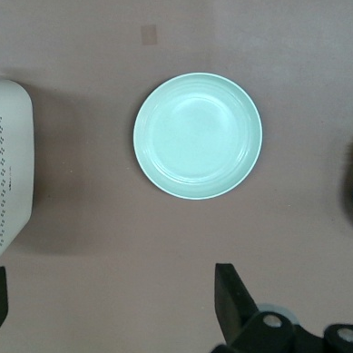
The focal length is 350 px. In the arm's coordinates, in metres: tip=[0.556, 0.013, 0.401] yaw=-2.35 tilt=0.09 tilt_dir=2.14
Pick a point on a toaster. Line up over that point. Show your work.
Toaster: pixel (4, 154)
Spot straight below the gripper: (133, 137)
Gap right in the image ≈ -0.156 m
Gap up in the image ≈ 0.001 m
Image right, in the arm's axes = (cos(yaw), sin(yaw)) = (cos(-2.35), sin(-2.35)) = (-0.703, -0.711)
Image up, in the arm's axes = (-sin(yaw), cos(yaw)) = (0.711, -0.703)
Move = gap right × image right + gap up × image up = -0.156 × (-0.703, -0.711) + 0.001 × (0.711, -0.703) = (0.110, 0.110) m
Target = tip + move = (0.556, 0.013) + (0.110, 0.110) = (0.666, 0.123) m
Distance to move = √(0.110² + 0.110²) = 0.156 m
Lined up already (within 0.02 m)? 0.156 ≥ 0.02, so no
